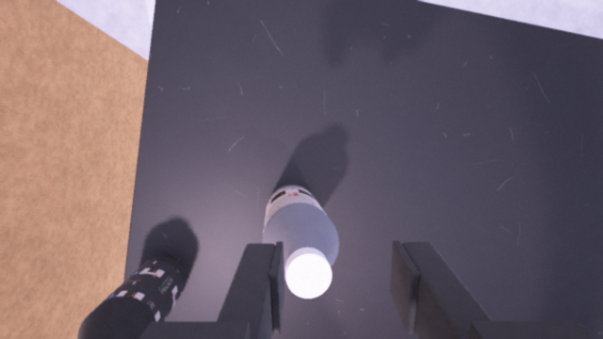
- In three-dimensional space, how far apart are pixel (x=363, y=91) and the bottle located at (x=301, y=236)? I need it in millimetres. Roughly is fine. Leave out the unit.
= 238
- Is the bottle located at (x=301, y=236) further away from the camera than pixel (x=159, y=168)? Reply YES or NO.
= NO
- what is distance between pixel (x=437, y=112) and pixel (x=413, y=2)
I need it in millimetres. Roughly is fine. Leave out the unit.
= 144
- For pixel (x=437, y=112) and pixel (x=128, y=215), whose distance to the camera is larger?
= pixel (x=128, y=215)
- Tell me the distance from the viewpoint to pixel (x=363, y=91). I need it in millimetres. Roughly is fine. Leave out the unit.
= 396
